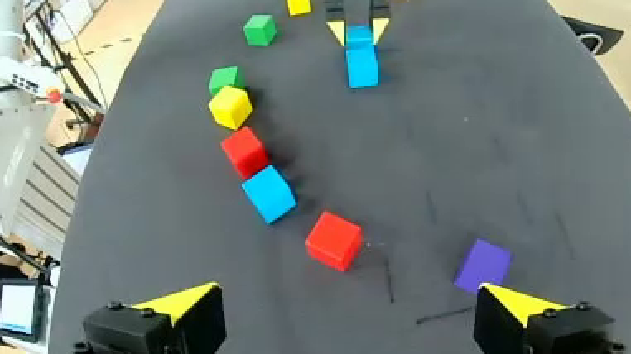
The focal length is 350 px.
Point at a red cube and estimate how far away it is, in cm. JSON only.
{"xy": [335, 240], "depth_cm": 24.6}
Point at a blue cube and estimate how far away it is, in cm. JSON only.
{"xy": [269, 191], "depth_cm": 27.1}
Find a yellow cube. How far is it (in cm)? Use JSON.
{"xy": [231, 105], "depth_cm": 32.5}
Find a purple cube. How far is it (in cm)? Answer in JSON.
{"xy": [486, 265], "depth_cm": 22.9}
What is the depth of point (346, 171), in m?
0.313
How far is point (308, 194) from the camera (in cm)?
30.2
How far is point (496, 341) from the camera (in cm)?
8.8
